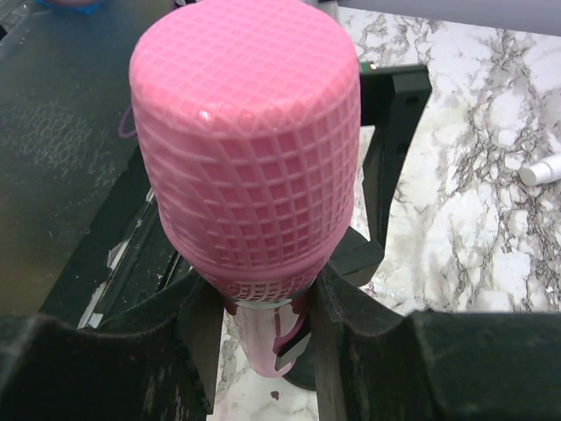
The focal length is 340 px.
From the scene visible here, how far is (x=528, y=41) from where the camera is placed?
0.569 m

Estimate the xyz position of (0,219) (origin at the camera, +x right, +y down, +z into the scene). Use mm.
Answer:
(-379, 9, 455)

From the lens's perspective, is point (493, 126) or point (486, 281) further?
point (493, 126)

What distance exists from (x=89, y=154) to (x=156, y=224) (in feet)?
0.553

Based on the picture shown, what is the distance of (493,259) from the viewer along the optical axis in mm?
396

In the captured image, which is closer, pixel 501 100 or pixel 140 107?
pixel 140 107

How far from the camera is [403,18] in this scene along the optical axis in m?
0.615

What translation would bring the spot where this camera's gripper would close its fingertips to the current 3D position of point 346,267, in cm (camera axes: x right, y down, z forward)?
(3.7, 0.8, 2.2)

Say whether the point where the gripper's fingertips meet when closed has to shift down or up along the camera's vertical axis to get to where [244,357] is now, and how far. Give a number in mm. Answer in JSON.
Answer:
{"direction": "down", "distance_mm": 132}

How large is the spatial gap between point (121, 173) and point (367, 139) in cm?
35.1

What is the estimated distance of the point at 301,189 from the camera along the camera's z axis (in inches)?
2.39

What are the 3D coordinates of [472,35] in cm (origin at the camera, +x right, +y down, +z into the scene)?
(32.5, -30.5, 58.3)

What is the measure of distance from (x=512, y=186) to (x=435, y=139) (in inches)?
4.52

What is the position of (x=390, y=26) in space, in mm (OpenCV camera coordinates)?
(191, -331, 606)

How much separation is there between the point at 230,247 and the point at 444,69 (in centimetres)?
59.8

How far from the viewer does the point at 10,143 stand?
1.703 feet

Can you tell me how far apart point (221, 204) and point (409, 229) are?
0.396m

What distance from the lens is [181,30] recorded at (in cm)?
6.0

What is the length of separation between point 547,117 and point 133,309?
604 millimetres

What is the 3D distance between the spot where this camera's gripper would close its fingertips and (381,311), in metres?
0.074

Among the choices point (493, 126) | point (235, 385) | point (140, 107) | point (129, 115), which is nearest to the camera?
point (140, 107)

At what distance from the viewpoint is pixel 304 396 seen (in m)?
0.340

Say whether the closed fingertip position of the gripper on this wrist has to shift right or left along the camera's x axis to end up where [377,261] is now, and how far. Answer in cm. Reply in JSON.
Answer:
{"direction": "right", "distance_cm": 5.4}

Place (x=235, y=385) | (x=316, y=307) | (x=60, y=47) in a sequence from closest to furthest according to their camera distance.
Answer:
(x=316, y=307)
(x=235, y=385)
(x=60, y=47)

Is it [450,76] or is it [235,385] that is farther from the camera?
[450,76]

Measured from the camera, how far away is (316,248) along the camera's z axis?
7.8 centimetres

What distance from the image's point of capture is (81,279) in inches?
16.08
